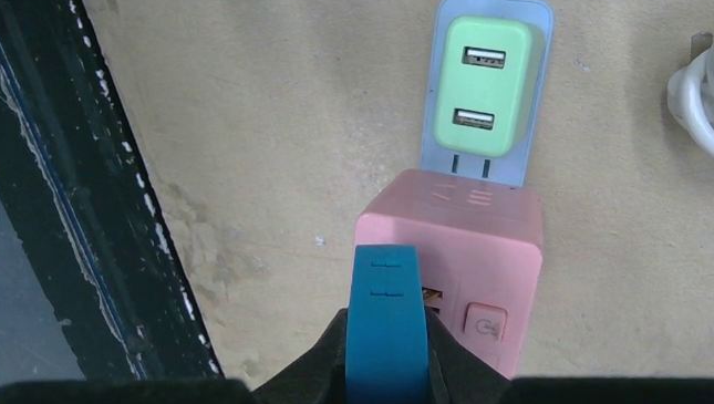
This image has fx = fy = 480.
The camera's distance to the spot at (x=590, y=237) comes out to 21.3 centimeters.
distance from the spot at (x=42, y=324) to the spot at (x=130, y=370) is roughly 7.3 centimeters
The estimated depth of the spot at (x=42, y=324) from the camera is 35.1 centimeters.
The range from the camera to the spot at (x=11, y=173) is 31.5 centimeters.
